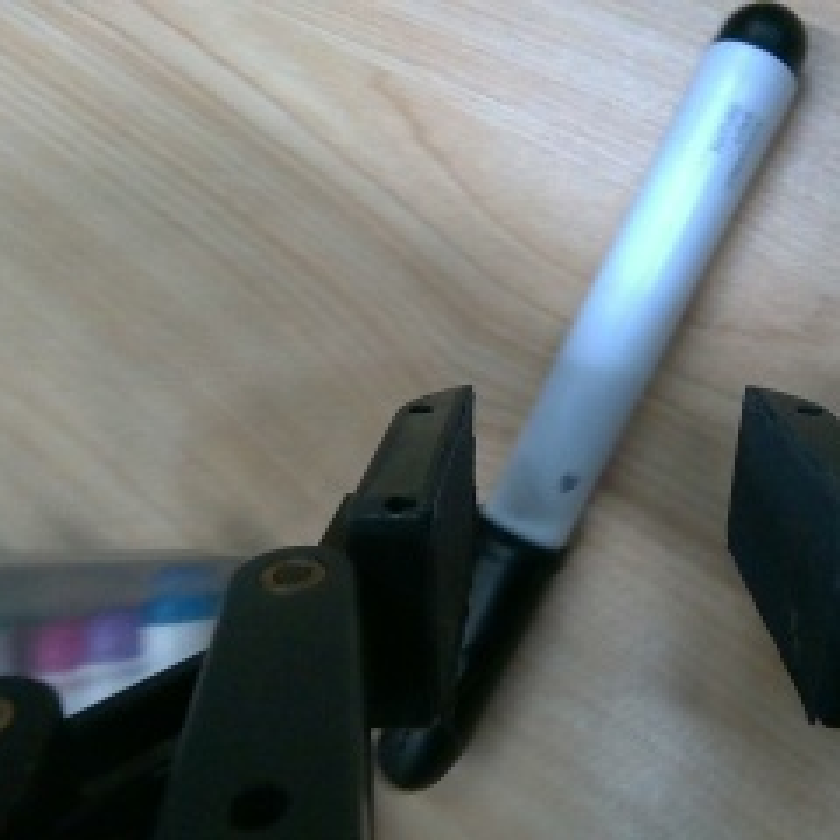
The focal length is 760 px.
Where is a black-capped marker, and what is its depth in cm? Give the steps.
Location: (740, 96)
Opposite edges: (550, 375), (631, 416)
Size in pixels = √((631 - 550)² + (416 - 375)²) = 91 px
Actual size ≈ 1.4 cm
Distance from the camera = focal length · actual size / size in pixels = 760 · 1.4 / 91 = 11.7 cm
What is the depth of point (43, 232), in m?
0.175
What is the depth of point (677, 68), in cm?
13.0
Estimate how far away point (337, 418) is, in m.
0.146
